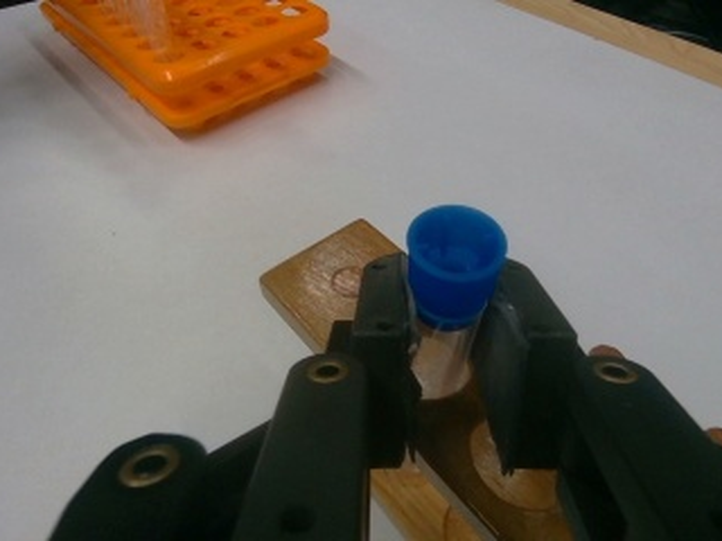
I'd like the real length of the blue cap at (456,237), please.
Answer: 0.021 meters
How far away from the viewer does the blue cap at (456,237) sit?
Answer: 0.082 meters
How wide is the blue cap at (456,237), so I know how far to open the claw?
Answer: 0.014 meters
